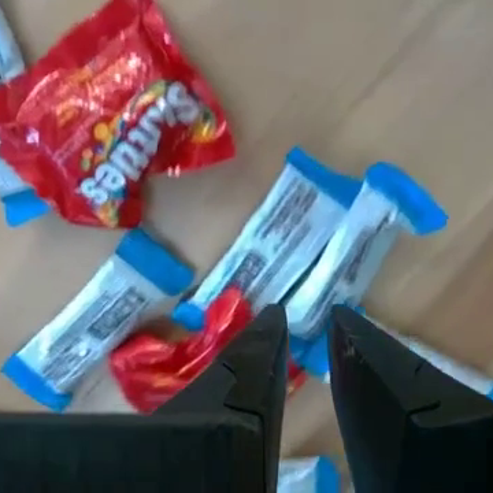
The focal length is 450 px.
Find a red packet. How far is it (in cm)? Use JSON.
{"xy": [125, 137], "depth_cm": 16.1}
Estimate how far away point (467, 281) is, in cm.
19.1
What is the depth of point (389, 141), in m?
0.176
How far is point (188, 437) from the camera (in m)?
0.034
